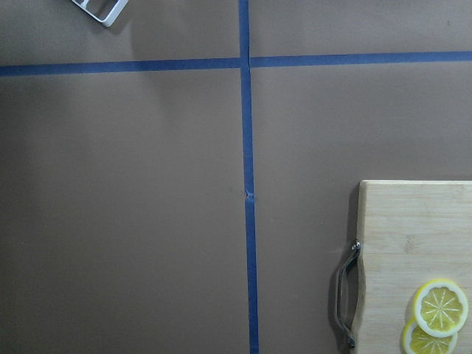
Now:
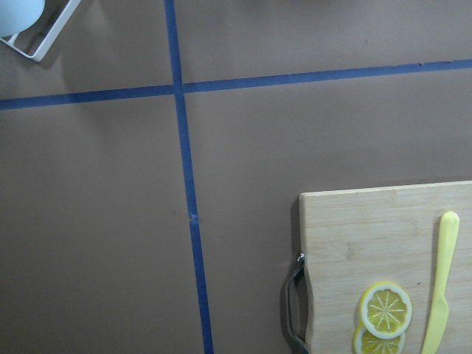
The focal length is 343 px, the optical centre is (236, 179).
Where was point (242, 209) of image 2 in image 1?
[299, 192]
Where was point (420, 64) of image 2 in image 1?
out of view
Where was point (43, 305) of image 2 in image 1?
[98, 268]
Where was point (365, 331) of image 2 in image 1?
[416, 327]
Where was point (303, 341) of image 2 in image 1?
[349, 330]
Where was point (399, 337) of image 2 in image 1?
[451, 337]
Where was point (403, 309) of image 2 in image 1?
[459, 309]
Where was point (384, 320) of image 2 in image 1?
[438, 318]
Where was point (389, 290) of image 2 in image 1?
[445, 288]
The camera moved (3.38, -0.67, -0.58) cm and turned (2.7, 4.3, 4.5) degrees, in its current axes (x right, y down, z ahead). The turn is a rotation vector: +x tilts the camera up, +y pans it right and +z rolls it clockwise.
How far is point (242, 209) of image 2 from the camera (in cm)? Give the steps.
In image 1: (299, 192)
Lens distortion: small
Without the rotation = (299, 192) rotated by (-2.7, -4.3, -4.5) degrees = (274, 204)
Disparity in x = 274 - 242 = 32 px
Pixels from centre = 274 - 236 = 38 px
Depth = (focal length * move right - pixels from centre * move ahead) / disparity = (343 * 3.38 - 38 * (-0.58)) / 32 = (1159.34 - (-22.04)) / 32 = 1181.38 / 32 = 36.9 cm
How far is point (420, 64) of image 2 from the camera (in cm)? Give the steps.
In image 1: out of view, so can't triangulate
Depth ≈ 37.6 cm
